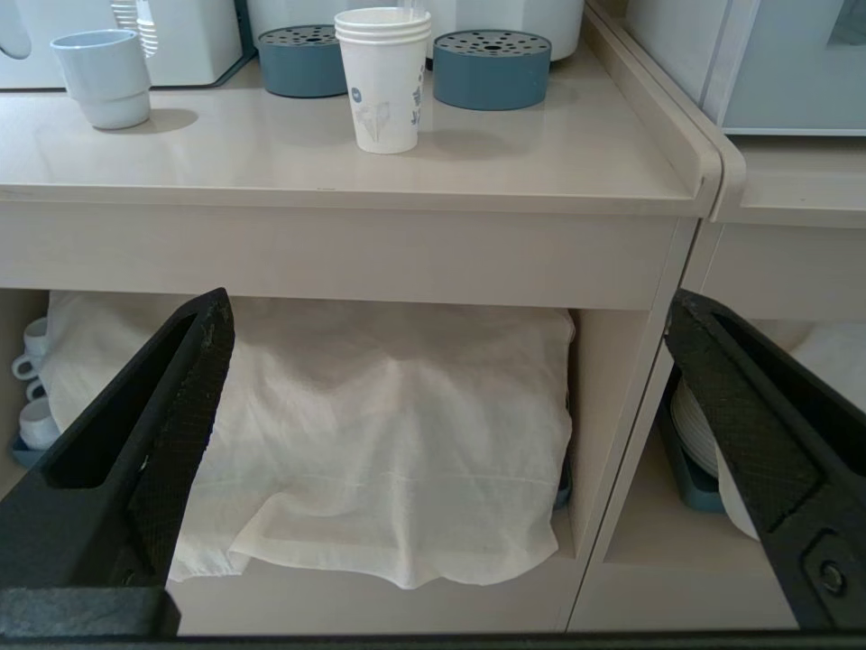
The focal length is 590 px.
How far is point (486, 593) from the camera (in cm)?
79.0
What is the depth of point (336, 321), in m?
0.777
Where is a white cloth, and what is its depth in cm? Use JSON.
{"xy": [388, 448], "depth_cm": 71.9}
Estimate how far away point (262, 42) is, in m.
0.621
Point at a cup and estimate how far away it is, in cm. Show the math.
Pixel: (99, 55)
Opposite edges: (66, 89), (145, 68)
Span in pixels = sqrt((145 - 66)^2 + (89 - 68)^2) = 82 px
Actual span: about 7.2 cm
Distance from the camera = focal length * actual span / span in pixels = 590 * 7.2 / 82 = 51.8 cm
